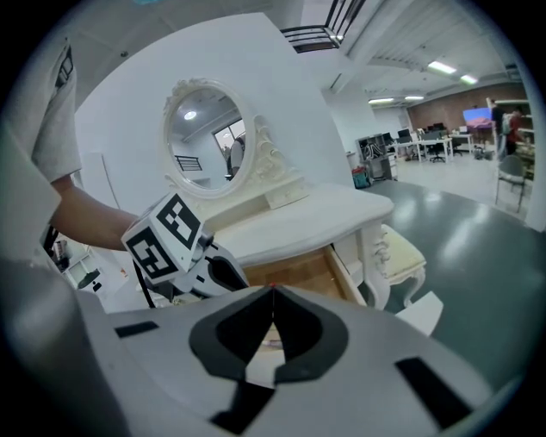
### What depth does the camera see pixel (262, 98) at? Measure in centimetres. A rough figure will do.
It's 50 cm away.

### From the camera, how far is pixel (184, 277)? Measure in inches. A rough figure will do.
5 in.

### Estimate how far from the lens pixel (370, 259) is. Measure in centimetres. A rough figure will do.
I'd say 28 cm.

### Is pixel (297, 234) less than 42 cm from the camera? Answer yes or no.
yes

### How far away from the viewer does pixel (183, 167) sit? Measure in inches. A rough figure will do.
About 25 in.

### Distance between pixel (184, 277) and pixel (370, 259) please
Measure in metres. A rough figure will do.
Somewhere around 0.39 m.

